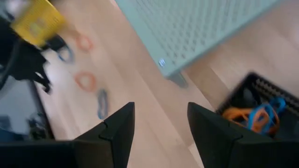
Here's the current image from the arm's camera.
Operator: Ignoring left-right and up-down, how far ahead of the fingers along the gripper's pointing direction is the black basket at (261, 93) (m)? Roughly is fine.
Robot: 0.16 m
Operator: How far left or right of the fingertips is the black basket at (261, 93) (m)? Roughly is fine.
Robot: Right: 0.20 m
